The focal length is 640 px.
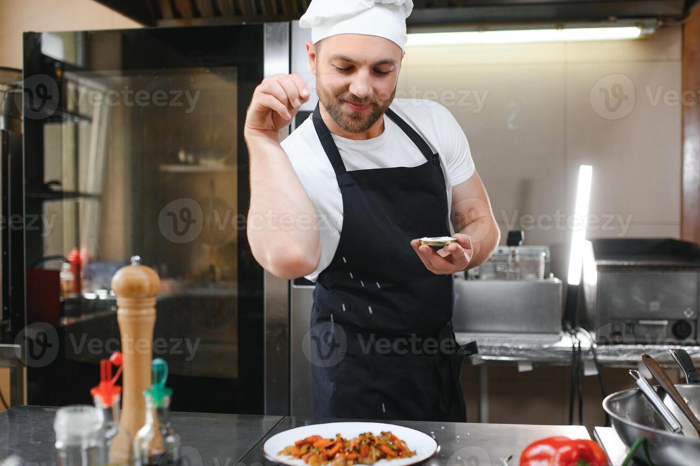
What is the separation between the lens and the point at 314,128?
5.96 ft

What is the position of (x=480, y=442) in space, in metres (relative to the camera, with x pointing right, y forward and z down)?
(0.24, 1.15, 0.38)

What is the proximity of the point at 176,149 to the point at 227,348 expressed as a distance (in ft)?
2.51

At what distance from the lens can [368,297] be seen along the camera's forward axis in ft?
5.52

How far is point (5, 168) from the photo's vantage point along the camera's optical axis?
108 inches

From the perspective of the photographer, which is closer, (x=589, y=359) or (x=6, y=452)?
(x=6, y=452)

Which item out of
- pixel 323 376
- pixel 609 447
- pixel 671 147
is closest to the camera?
pixel 609 447

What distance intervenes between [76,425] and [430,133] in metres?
1.37

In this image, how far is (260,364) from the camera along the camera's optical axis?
2.36 m

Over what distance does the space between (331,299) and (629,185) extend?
6.42ft

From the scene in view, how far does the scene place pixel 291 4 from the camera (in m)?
2.63

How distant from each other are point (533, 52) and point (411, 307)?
6.19 ft

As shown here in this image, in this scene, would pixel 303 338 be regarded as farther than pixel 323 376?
Yes

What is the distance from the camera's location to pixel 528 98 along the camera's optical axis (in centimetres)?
308

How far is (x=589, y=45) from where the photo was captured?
3024 millimetres

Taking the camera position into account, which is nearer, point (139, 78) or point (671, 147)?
point (139, 78)

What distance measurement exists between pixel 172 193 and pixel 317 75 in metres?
0.95

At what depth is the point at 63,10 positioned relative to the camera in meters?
3.49

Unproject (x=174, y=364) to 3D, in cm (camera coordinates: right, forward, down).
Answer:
(-66, 242, 50)

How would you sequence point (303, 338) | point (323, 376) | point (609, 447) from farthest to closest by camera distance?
point (303, 338) → point (323, 376) → point (609, 447)

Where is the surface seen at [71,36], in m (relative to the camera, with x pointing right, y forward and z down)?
(-1.06, 2.45, -0.74)

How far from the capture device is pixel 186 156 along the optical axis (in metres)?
2.38

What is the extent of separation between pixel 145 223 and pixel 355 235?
41.9 inches
